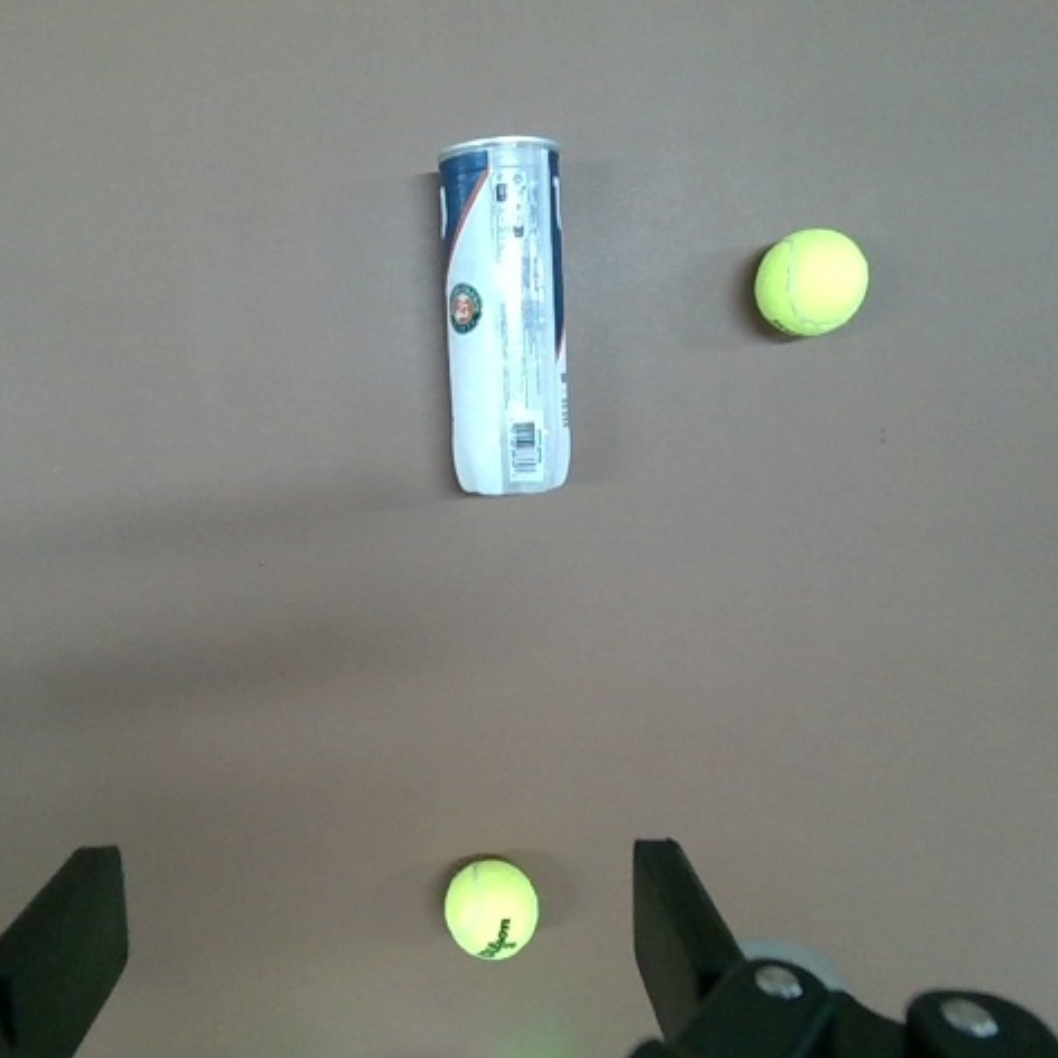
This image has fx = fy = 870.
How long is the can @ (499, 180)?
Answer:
Estimated 20.8 cm.
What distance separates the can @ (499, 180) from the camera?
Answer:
I'd estimate 50.0 cm.
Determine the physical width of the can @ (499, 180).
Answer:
About 6.9 cm, judging by the image.
